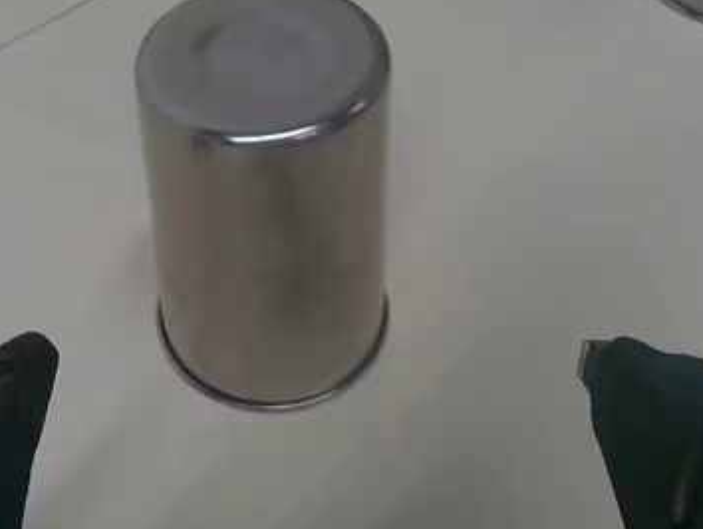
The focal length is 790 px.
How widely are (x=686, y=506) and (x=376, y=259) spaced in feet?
0.34

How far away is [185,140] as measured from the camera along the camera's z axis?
138 millimetres

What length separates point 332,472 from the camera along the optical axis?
0.18 m

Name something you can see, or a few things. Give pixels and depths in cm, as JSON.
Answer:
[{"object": "cup", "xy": [265, 197], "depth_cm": 14.1}]

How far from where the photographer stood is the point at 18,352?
9.1 centimetres

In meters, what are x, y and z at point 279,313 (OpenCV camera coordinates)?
(-0.015, 0.010, 0.165)

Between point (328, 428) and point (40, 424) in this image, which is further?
point (328, 428)

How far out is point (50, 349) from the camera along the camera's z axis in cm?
10.2

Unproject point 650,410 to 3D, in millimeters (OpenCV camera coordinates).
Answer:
(31, 15, 86)

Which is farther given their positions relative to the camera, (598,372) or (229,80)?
(229,80)

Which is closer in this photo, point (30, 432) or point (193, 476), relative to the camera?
point (30, 432)

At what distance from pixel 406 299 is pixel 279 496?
63 mm

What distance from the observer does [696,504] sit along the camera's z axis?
78mm

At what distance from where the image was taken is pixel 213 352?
182 millimetres

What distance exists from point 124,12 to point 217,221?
0.16m

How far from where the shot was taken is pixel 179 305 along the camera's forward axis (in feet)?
0.58

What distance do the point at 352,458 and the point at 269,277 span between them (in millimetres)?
52

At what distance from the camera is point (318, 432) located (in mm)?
187
